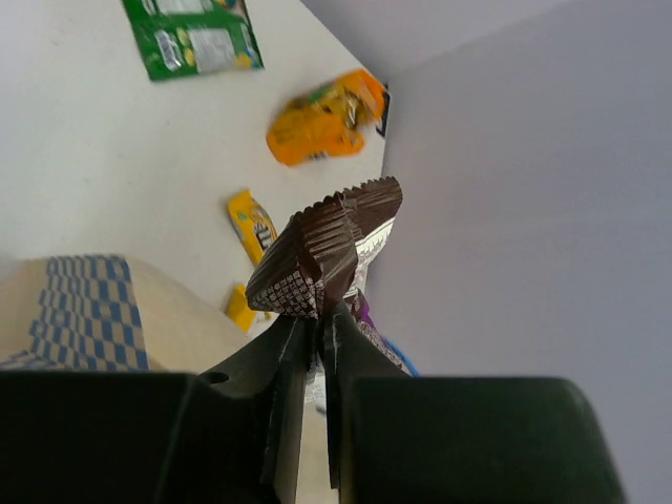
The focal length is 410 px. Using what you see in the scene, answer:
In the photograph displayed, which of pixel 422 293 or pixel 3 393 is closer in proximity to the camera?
pixel 3 393

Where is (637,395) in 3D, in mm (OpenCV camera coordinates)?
(351, 160, 473)

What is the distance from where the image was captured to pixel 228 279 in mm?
561

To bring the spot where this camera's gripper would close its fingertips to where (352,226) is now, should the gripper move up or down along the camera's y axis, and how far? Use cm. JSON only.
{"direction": "up", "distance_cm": 2.6}

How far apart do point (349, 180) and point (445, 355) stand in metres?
0.36

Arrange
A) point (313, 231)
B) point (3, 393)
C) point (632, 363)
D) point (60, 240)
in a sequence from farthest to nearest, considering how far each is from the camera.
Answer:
point (632, 363) → point (60, 240) → point (313, 231) → point (3, 393)

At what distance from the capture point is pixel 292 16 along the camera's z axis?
689 millimetres

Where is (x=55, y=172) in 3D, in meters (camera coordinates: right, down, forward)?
(-0.287, -0.087, 0.415)

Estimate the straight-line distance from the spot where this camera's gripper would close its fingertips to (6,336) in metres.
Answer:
0.30

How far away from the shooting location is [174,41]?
1.659ft

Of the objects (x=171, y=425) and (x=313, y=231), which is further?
(x=313, y=231)

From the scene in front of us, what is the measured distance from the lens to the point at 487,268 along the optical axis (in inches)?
25.39

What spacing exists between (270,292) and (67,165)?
0.41 meters

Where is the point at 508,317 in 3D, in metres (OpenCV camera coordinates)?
(0.252, 0.087, 0.599)

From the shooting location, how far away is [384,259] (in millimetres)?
788

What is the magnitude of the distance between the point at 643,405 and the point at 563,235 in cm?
23.4

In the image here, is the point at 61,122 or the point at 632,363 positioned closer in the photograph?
the point at 61,122

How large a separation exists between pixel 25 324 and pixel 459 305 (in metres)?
0.56

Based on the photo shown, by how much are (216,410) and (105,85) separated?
52.4 cm

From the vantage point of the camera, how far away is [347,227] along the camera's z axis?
4.59 inches

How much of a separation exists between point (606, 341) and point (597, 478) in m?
0.58

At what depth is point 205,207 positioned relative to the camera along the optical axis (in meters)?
0.54

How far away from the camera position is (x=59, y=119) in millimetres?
421

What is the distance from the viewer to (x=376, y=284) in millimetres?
785

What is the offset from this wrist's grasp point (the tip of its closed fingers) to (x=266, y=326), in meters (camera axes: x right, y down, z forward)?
(-0.094, 0.081, 0.441)

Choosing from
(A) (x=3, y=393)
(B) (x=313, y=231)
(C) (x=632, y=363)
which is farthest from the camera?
(C) (x=632, y=363)

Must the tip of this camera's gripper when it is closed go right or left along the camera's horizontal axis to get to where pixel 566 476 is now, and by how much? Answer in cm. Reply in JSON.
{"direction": "right", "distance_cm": 2.3}
